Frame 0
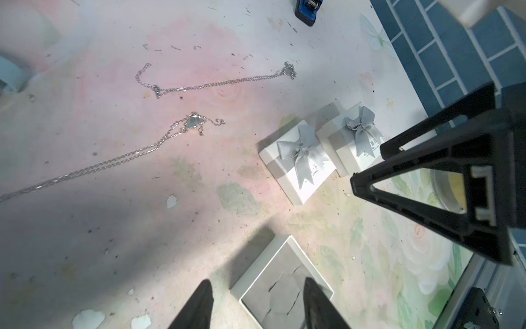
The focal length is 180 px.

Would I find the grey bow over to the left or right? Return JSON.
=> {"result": "right"}
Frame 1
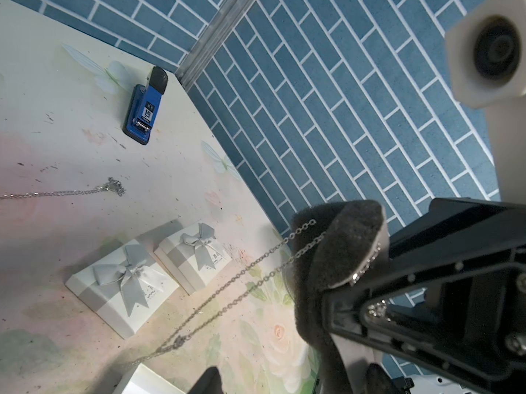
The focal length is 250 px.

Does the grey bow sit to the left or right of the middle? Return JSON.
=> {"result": "left"}
